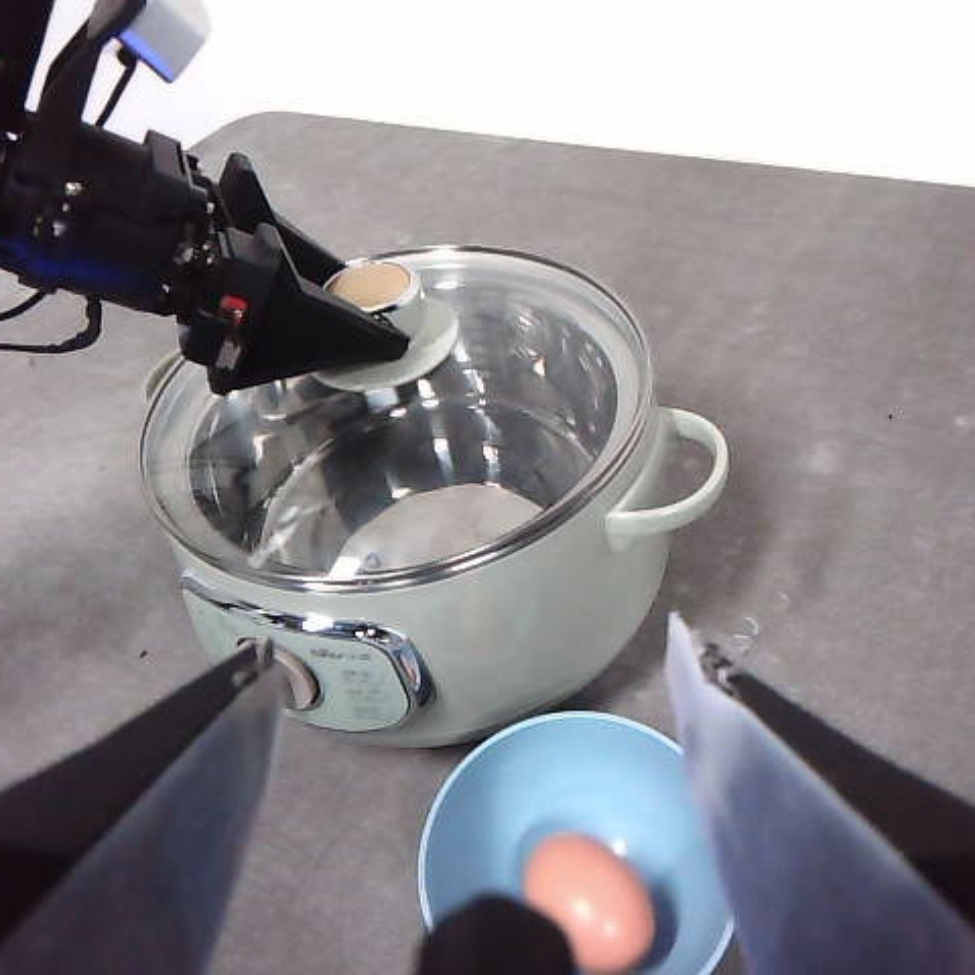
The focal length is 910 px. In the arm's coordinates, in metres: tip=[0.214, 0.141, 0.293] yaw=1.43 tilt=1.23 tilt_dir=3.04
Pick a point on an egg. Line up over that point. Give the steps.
Egg: at (579, 884)
Going straight down, the gripper lands: below the picture
Offset right in the picture ~ 0.013 m
Offset up in the picture ~ 0.080 m
Picture right, in the arm's axes = (cos(yaw), sin(yaw)) = (cos(1.43), sin(1.43)) = (0.140, 0.990)
Picture up, in the arm's axes = (-sin(yaw), cos(yaw)) = (-0.990, 0.140)
Move = offset right * picture right + offset up * picture up = 0.013 * (0.140, 0.990) + 0.080 * (-0.990, 0.140) = (-0.077, 0.024) m
New position = tip + move = (0.214, 0.141) + (-0.077, 0.024) = (0.137, 0.165) m
Distance to move = sqrt((-0.077)**2 + 0.024**2) = 0.081 m
Lined up already (within 0.02 m)? 0.081 >= 0.02, so no
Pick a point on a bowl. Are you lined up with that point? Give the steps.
Bowl: at (590, 772)
Going straight down, the gripper lands: below the picture
Offset right in the picture ~ 0.021 m
Offset up in the picture ~ 0.132 m
Picture right, in the arm's axes = (cos(yaw), sin(yaw)) = (cos(1.43), sin(1.43)) = (0.140, 0.990)
Picture up, in the arm's axes = (-sin(yaw), cos(yaw)) = (-0.990, 0.140)
Move = offset right * picture right + offset up * picture up = 0.021 * (0.140, 0.990) + 0.132 * (-0.990, 0.140) = (-0.128, 0.039) m
New position = tip + move = (0.214, 0.141) + (-0.128, 0.039) = (0.086, 0.180) m
Distance to move = sqrt((-0.128)**2 + 0.039**2) = 0.134 m
Lined up (within 0.02 m)? 0.134 >= 0.02, so no
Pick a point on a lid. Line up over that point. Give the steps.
Lid: at (299, 482)
Going straight down, the gripper lands: below the picture
Offset right in the picture ~ -0.125 m
Offset up in the picture ~ 0.302 m
Picture right, in the arm's axes = (cos(yaw), sin(yaw)) = (cos(1.43), sin(1.43)) = (0.140, 0.990)
Picture up, in the arm's axes = (-sin(yaw), cos(yaw)) = (-0.990, 0.140)
Move = offset right * picture right + offset up * picture up = -0.125 * (0.140, 0.990) + 0.302 * (-0.990, 0.140) = (-0.316, -0.081) m
New position = tip + move = (0.214, 0.141) + (-0.316, -0.081) = (-0.102, 0.060) m
Distance to move = sqrt((-0.316)**2 + (-0.081)**2) = 0.326 m
Lined up already (within 0.02 m)? 0.326 >= 0.02, so no
